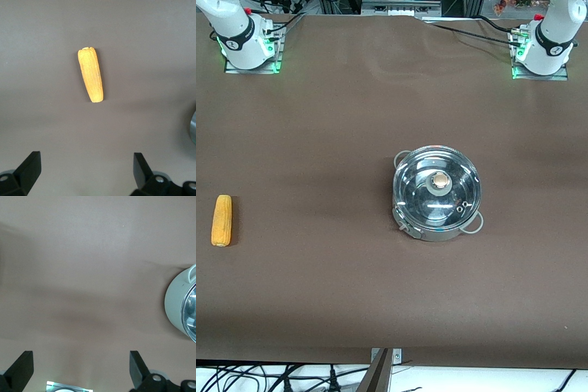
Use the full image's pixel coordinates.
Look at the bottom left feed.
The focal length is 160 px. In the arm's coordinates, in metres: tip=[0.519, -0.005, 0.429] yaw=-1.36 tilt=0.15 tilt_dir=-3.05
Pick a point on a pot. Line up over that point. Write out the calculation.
Pot: at (175, 303)
Spot straight below the gripper: (91, 281)
Gap right in the image ≈ 0.262 m
Gap up in the image ≈ -0.059 m
Image right, in the arm's axes = (cos(yaw), sin(yaw)) = (cos(-1.36), sin(-1.36)) = (0.209, -0.978)
Image up, in the arm's axes = (-sin(yaw), cos(yaw)) = (0.978, 0.209)
Move = gap right × image right + gap up × image up = 0.262 × (0.209, -0.978) + (-0.059) × (0.978, 0.209) = (-0.003, -0.269) m
Target = tip + move = (0.519, -0.005) + (-0.003, -0.269) = (0.516, -0.274) m
Length of the move = √((-0.003)² + (-0.269)²) = 0.269 m
Lined up already (within 0.02 m)? 0.269 ≥ 0.02, so no
